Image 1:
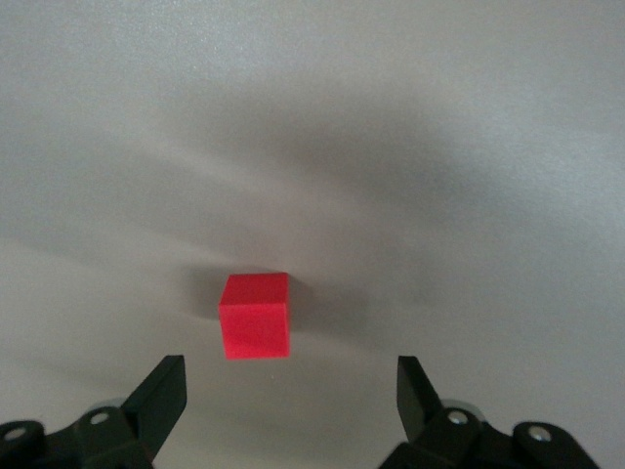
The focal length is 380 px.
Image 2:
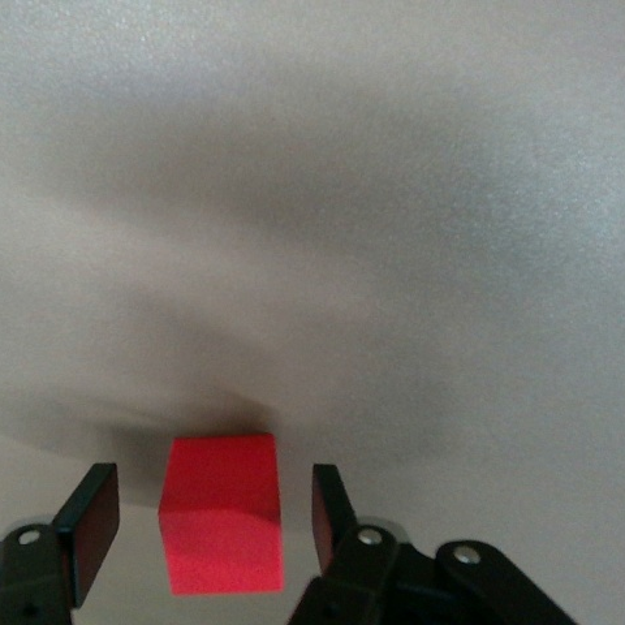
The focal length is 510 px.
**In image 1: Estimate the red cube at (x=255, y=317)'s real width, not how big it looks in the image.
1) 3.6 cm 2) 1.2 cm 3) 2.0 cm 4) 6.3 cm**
1)

